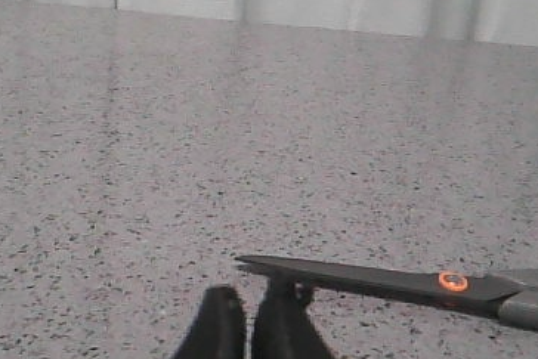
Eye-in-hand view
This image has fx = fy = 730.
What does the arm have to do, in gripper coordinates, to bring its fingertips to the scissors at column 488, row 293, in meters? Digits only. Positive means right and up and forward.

+0.090, -0.079, +0.134

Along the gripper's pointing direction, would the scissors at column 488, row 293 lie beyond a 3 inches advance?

yes

